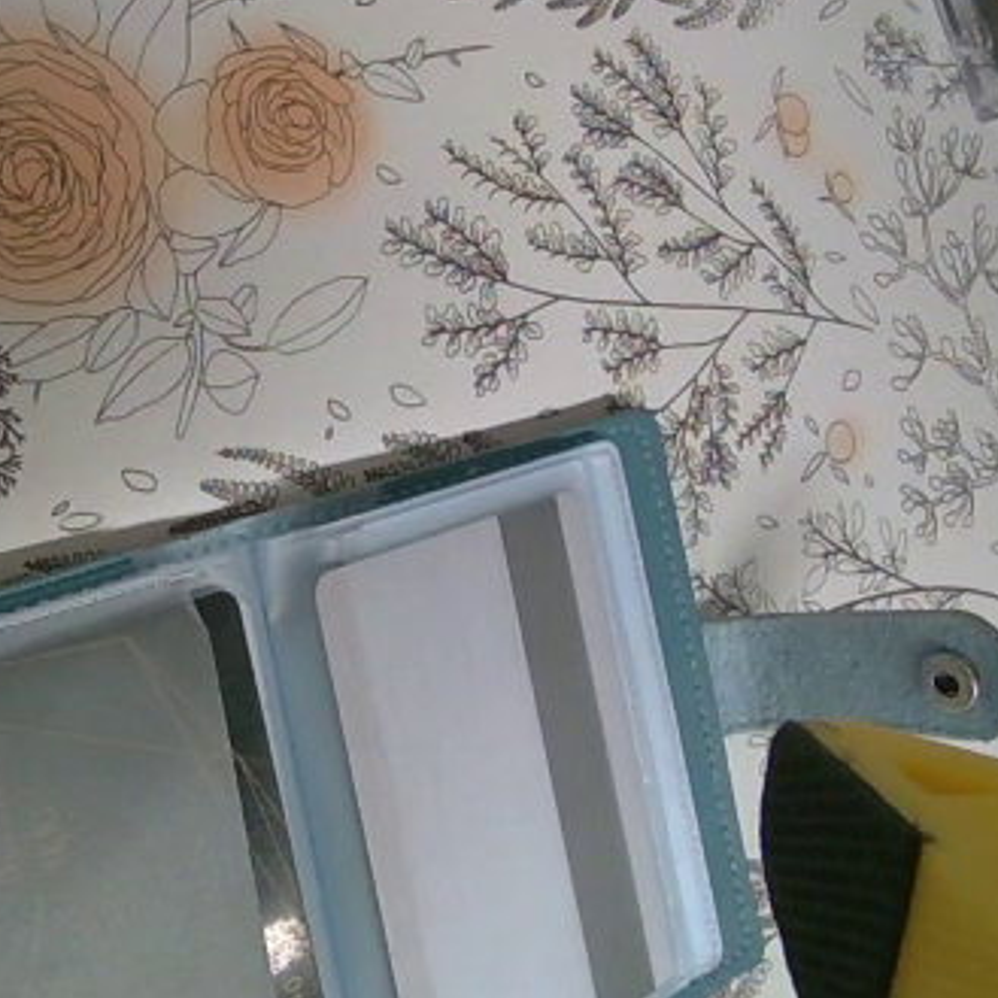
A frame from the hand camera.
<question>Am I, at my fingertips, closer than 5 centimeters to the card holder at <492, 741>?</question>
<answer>No.</answer>
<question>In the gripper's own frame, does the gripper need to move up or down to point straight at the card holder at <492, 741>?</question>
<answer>Down.</answer>
